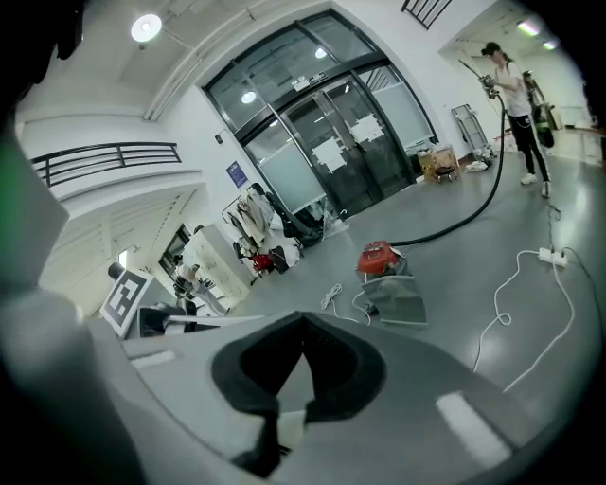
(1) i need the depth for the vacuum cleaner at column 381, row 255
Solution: ~74.1 centimeters.
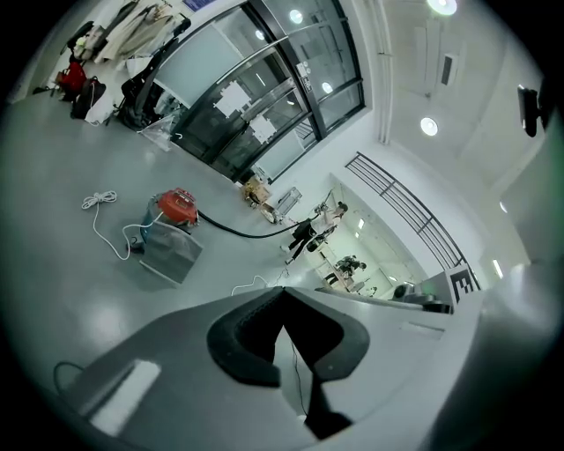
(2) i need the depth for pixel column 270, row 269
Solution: ~183.4 centimeters.
